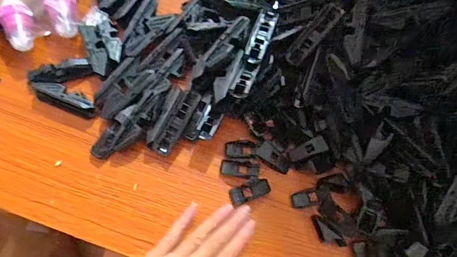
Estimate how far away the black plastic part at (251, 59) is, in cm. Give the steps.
Edges: (271, 10), (236, 98)
Real size ~ 9.8 cm
Size in the image = sqrt((271 - 236)**2 + (98 - 10)**2) = 95 px
Focal length ~ 340 px
Depth = focal length * real size / size in the image = 340 * 9.8 / 95 = 35.1 cm
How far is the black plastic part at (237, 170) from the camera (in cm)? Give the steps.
Edges: (220, 166), (259, 171)
Real size ~ 4.2 cm
Size in the image = sqrt((259 - 220)**2 + (171 - 166)**2) = 39 px
Depth = focal length * real size / size in the image = 340 * 4.2 / 39 = 36.6 cm
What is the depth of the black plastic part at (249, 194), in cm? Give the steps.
Edges: (229, 198), (268, 182)
Real size ~ 4.4 cm
Size in the image = sqrt((268 - 229)**2 + (198 - 182)**2) = 42 px
Depth = focal length * real size / size in the image = 340 * 4.4 / 42 = 35.6 cm
